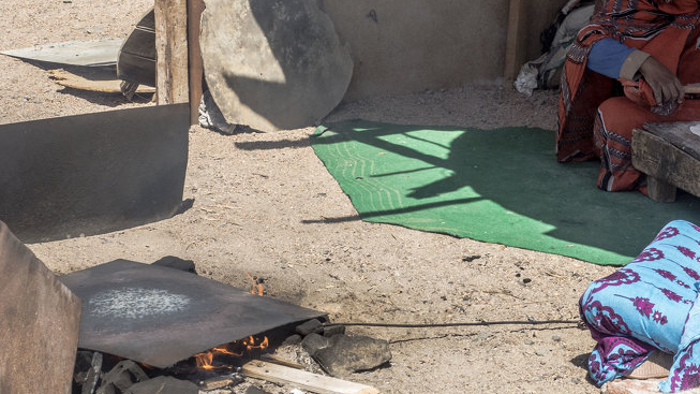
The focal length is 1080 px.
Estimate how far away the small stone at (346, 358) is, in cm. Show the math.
Opposite edges: (306, 351), (390, 351)
True size ≈ 29.8 cm
Size in pixels = 390 − 306 = 84 px
Distance from the camera = focal length × true size ÷ size in pixels = 1080 × 29.8 ÷ 84 = 383.1 cm
